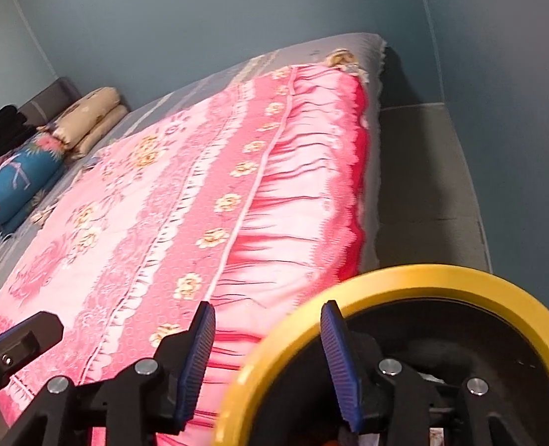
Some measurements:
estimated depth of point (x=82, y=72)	1904mm
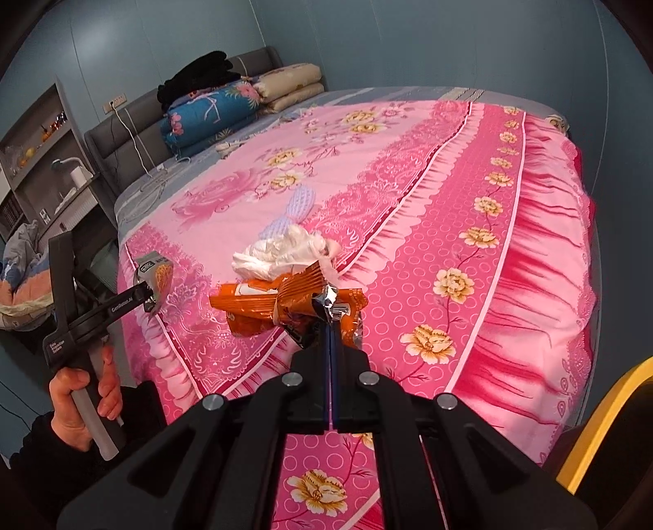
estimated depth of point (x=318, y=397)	79mm
